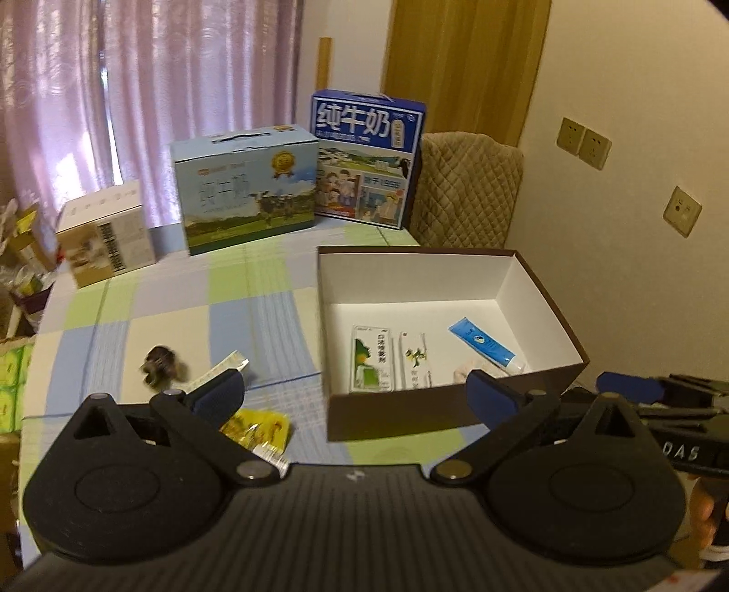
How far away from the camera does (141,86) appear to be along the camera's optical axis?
1.030 metres

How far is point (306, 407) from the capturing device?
0.428m

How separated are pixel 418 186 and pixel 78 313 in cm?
81.6

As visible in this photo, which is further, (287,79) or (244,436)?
(287,79)

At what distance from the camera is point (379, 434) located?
1.289 feet

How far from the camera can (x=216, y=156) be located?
0.524 metres

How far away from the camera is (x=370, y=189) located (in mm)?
715

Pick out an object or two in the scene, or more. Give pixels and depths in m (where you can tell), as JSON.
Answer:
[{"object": "dark blue milk case", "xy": [367, 157], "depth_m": 0.667}, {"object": "blue tube", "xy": [485, 348], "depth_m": 0.515}, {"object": "green-and-white carton", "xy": [372, 359], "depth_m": 0.458}, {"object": "open brown box", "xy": [401, 412], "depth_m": 0.355}, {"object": "slim pale carton", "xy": [223, 366]}, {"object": "white-and-tan box", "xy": [106, 234], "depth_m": 0.493}]

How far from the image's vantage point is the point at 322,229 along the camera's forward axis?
0.741 meters

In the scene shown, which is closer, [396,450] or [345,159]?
[396,450]

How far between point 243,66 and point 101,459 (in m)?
1.545

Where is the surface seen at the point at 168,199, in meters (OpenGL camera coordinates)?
(-0.894, 0.434, -1.416)

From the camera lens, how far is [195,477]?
0.173 feet

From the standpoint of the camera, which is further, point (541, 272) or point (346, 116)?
point (541, 272)

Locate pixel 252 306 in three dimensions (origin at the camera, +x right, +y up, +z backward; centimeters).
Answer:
(-17.2, -2.7, -55.1)

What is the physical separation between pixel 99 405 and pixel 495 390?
12.7cm

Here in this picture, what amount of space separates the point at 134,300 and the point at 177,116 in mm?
1107

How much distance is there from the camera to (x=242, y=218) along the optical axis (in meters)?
0.634
